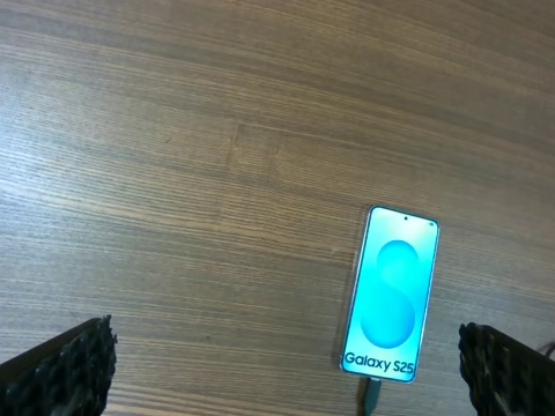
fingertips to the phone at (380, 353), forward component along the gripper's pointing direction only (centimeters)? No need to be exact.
16 cm
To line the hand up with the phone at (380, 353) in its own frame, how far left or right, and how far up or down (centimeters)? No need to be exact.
7 cm to the right, 18 cm down
